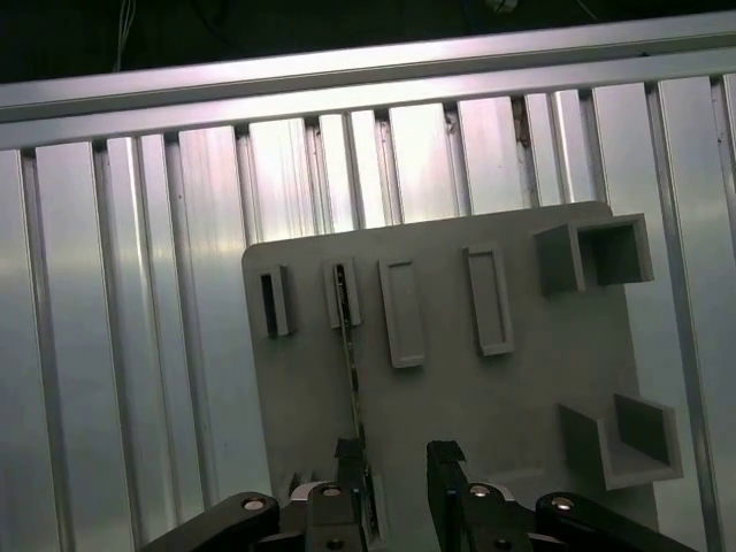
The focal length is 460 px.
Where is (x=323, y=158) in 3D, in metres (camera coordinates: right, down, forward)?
(-0.024, -0.071, 0.258)

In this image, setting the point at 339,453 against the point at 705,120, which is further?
the point at 705,120

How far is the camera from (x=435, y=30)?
1101mm

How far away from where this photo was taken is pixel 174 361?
25.0 centimetres

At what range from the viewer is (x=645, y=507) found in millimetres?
248

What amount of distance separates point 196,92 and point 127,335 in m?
0.141

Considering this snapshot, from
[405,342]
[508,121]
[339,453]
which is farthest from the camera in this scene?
[508,121]

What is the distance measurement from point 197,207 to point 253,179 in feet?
0.114

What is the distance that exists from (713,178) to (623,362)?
122 mm

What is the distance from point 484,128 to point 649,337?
0.498 feet

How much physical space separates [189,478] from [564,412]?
20.6 centimetres

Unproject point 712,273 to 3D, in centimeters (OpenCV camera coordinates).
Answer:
(20.0, -0.6, 26.1)

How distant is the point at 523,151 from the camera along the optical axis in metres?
0.266

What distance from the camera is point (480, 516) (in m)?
0.100

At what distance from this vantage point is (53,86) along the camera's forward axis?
0.251 metres

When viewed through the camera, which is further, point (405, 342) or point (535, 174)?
point (535, 174)

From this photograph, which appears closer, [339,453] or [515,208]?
[339,453]

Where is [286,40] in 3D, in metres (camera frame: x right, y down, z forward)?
(-0.190, -0.582, 1.089)

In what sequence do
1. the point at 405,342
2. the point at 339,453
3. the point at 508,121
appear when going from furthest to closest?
the point at 508,121
the point at 405,342
the point at 339,453

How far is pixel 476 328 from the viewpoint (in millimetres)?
243

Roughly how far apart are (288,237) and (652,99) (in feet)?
0.753

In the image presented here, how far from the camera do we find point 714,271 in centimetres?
26.1

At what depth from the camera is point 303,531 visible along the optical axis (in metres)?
0.106
